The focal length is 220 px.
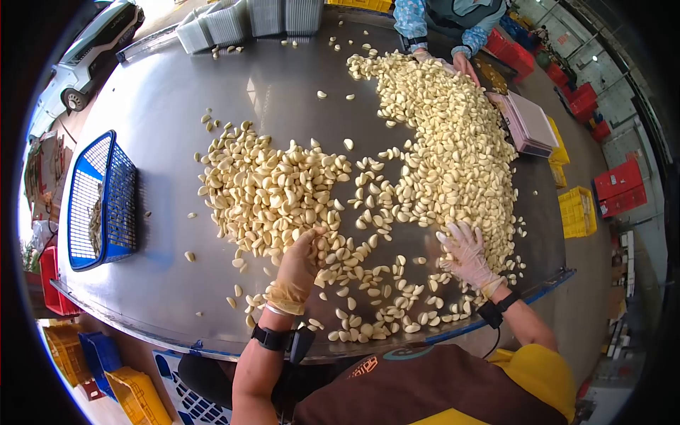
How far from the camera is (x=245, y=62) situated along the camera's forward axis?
62.5 cm

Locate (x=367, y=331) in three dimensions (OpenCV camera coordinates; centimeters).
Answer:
(3.2, 25.5, 42.3)

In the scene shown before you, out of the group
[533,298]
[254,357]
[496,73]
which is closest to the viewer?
[254,357]

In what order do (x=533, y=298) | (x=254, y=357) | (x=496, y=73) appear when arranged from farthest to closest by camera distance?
(x=496, y=73) → (x=533, y=298) → (x=254, y=357)

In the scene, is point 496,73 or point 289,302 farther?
point 496,73

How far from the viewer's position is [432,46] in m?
1.17

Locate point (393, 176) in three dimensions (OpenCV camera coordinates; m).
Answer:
(0.106, -0.096, 0.548)

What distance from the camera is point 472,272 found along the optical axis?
0.44m

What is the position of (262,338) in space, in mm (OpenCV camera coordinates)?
(-145, 201, 289)

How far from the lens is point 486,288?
0.41 meters

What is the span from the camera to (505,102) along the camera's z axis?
2.140 ft

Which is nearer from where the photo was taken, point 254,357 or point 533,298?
point 254,357

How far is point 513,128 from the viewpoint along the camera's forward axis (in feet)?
2.12

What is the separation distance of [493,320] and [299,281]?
43.4cm

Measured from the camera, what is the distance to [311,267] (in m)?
0.38

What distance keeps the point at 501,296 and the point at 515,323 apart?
0.08m

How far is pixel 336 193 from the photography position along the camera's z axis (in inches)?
19.38

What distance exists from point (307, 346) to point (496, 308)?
40.6cm

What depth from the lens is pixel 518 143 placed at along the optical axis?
640 mm

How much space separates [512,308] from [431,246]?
28.3 centimetres

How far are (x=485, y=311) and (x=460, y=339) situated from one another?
122.0 cm

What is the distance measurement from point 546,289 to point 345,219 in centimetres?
76.2
